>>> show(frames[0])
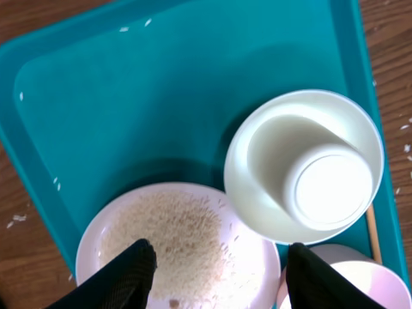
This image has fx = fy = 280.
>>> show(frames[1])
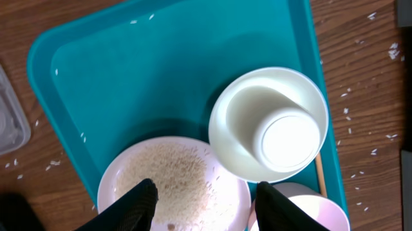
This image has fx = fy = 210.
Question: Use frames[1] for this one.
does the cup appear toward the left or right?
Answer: right

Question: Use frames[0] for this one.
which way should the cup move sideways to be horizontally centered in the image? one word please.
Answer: left

